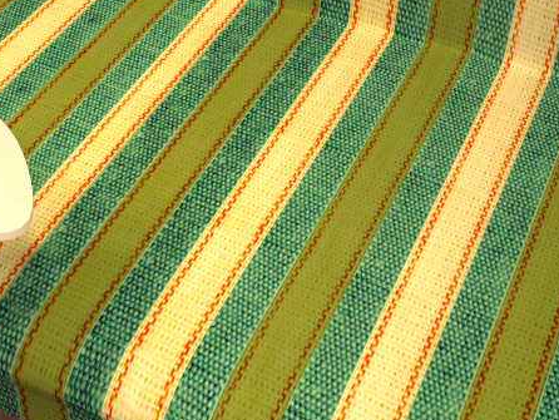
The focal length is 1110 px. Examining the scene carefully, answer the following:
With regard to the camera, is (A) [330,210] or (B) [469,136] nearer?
(A) [330,210]

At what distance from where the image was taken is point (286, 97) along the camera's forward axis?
1294 mm

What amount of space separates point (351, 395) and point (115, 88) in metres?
0.50

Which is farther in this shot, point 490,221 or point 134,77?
point 134,77

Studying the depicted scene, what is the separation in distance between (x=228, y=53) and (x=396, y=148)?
0.26 meters

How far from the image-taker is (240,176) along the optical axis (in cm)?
118

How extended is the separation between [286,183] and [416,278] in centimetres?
18

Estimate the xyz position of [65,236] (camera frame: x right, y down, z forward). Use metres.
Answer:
(-0.21, 0.03, 1.10)

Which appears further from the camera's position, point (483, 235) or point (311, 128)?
point (311, 128)

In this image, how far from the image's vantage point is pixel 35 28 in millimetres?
1378

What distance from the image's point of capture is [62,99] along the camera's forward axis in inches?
50.0

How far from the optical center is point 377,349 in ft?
3.34

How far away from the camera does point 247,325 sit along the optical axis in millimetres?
1031

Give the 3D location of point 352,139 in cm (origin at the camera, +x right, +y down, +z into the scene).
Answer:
(8, -8, 124)

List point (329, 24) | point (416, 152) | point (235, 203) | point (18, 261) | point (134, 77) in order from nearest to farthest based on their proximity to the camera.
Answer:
point (18, 261) < point (235, 203) < point (416, 152) < point (134, 77) < point (329, 24)

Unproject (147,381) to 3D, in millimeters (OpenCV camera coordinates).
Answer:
(-118, 154, 993)

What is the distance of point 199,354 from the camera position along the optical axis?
1006mm

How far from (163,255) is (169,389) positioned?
0.51ft

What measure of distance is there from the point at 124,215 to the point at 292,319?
0.70 feet

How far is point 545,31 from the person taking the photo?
1.32 meters

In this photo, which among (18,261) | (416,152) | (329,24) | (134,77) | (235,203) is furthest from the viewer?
(329,24)

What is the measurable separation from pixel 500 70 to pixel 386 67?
13 centimetres

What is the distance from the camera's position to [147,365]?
1000 millimetres
